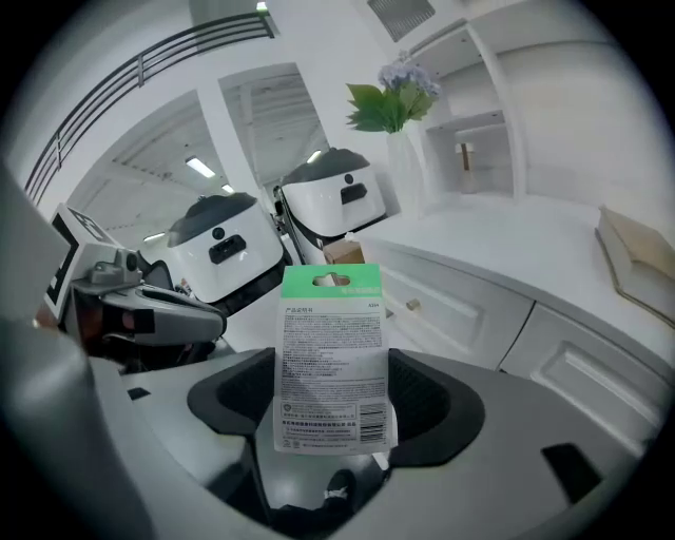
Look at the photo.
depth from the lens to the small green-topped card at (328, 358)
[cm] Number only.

8.5

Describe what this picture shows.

A wide-angle gripper camera view shows a flat package with a hang hole held upright between dark jaws, with white cabinets, a vase of flowers and white robot-like machines behind it.

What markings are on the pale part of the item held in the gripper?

It has lines of small printed text and a barcode near the bottom.

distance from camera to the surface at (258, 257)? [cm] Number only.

69.5

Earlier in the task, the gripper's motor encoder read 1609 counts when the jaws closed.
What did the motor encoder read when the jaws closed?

1609 counts

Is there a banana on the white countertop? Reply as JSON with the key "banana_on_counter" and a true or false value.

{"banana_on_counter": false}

